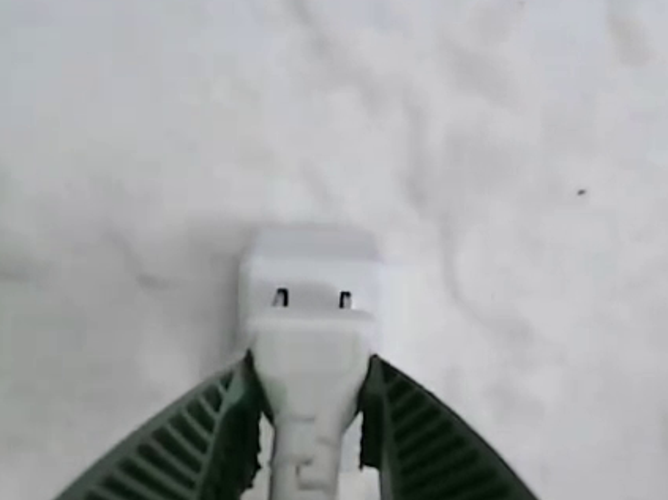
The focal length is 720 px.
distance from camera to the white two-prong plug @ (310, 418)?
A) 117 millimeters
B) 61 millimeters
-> A) 117 millimeters
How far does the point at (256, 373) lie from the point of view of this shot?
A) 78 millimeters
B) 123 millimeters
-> B) 123 millimeters
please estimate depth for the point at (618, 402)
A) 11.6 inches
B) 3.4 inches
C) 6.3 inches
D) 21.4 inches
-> C) 6.3 inches
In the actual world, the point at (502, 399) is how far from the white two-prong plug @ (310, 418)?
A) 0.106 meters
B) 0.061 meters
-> B) 0.061 meters
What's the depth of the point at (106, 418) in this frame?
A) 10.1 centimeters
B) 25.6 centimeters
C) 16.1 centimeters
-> C) 16.1 centimeters
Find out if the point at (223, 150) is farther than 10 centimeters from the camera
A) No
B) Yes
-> B) Yes
